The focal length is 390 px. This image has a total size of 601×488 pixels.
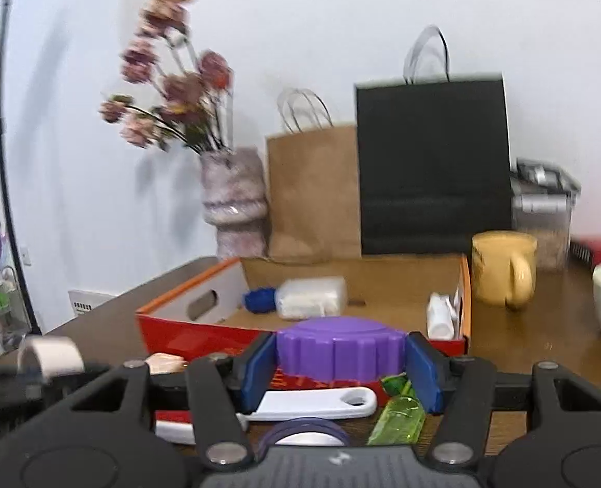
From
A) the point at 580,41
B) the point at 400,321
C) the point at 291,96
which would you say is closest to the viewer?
the point at 400,321

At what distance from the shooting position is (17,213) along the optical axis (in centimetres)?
140.1

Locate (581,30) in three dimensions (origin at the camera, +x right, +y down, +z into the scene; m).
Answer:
(0.503, -0.405, 0.487)

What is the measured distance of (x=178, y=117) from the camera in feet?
2.171

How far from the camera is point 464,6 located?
0.574m

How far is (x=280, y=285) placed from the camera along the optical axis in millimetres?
565

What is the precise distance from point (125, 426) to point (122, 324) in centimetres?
54.9

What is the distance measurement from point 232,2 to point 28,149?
1.093 meters

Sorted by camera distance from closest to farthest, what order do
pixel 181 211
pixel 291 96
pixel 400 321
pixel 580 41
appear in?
pixel 400 321 < pixel 580 41 < pixel 291 96 < pixel 181 211

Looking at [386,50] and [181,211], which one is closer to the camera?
[386,50]

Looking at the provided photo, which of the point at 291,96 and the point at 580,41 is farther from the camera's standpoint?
the point at 291,96

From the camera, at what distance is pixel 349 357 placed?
0.117m

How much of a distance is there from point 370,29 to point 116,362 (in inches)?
27.94

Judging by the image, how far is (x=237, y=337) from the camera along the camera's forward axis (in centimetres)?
33.1

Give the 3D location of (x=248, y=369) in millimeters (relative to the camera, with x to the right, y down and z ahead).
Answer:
(-15, 35, 105)

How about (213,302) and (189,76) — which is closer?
(213,302)

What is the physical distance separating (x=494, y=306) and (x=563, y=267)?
0.691 feet

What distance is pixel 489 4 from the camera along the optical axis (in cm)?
55.2

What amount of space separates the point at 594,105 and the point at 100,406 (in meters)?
0.784

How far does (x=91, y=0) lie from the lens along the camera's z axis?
0.953 m

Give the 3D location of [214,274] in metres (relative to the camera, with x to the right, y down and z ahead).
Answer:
(-0.119, 0.042, 0.521)

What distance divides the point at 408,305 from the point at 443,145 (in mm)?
263

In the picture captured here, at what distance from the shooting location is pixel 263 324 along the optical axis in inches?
19.48
